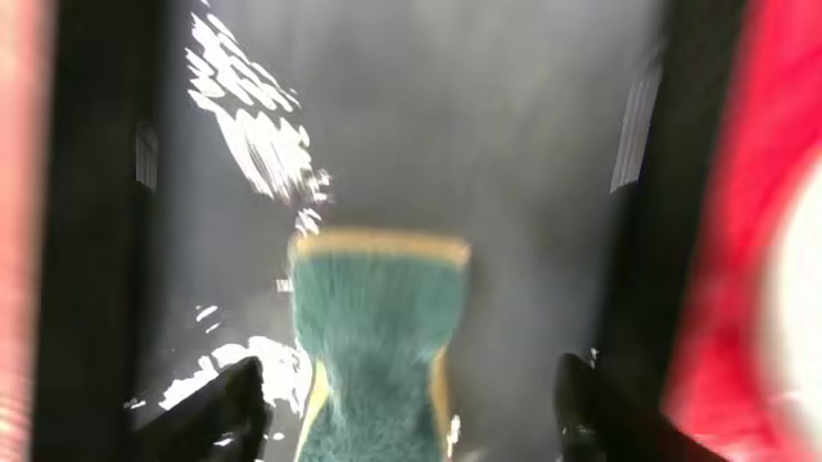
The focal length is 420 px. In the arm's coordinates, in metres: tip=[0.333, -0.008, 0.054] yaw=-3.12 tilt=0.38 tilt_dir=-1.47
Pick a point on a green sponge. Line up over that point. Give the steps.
Green sponge: at (374, 340)
Going straight down, the gripper lands at: (413, 330)
Offset right in the image ~ -0.013 m
Offset up in the image ~ -0.003 m
Image right, in the arm's axes = (cos(yaw), sin(yaw)) = (cos(-3.12), sin(-3.12)) = (-1.000, -0.022)
Image up, in the arm's axes = (-sin(yaw), cos(yaw)) = (0.022, -1.000)
Move = offset right * image right + offset up * image up = -0.013 * (-1.000, -0.022) + (-0.003) * (0.022, -1.000) = (0.013, 0.003) m
Goal = tip + move = (0.333, -0.008) + (0.013, 0.003) = (0.346, -0.005) m
Distance to move = sqrt(0.013**2 + 0.003**2) = 0.013 m
Lined up already (within 0.02 m)? 0.013 < 0.02, so yes
